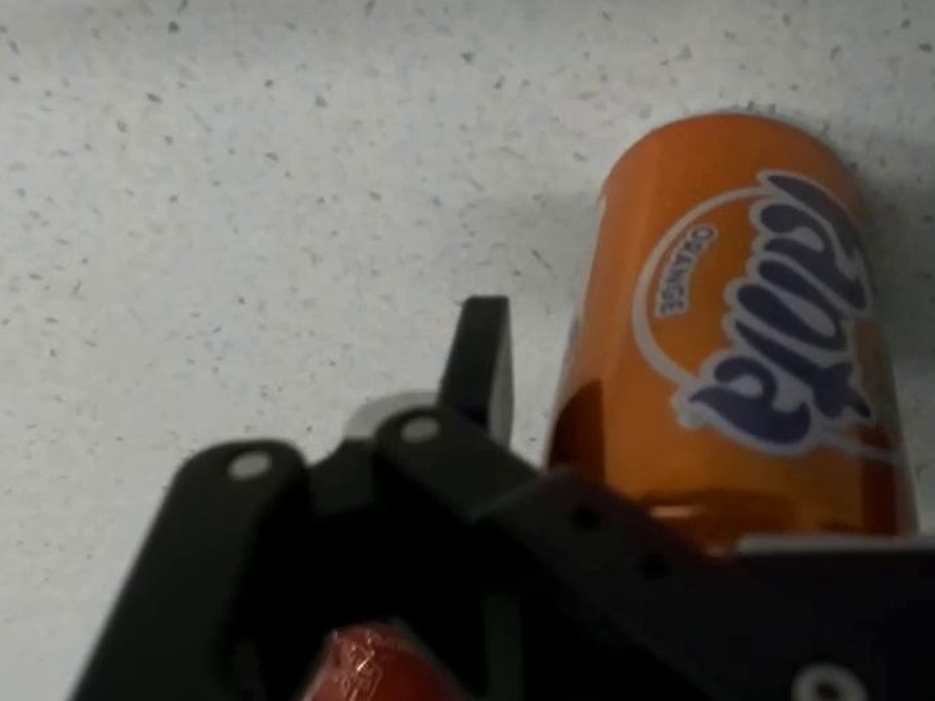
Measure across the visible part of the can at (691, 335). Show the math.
True size ≈ 5.0 cm
Opposite edges: (569, 349), (875, 316)
Apparent size = √((875 - 569)² + (349 - 316)²) = 308 px
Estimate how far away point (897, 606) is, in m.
0.090
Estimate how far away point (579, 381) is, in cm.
15.2
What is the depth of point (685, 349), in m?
0.142
